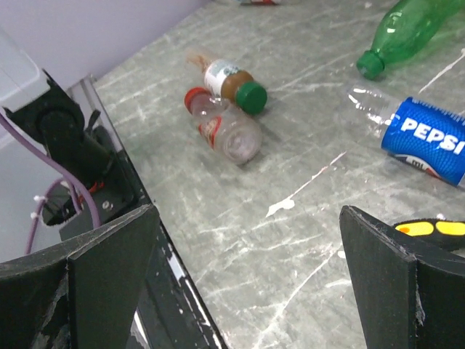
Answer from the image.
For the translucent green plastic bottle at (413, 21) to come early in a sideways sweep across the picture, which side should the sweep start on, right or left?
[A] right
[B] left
A
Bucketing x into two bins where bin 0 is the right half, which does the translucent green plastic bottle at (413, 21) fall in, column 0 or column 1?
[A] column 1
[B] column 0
B
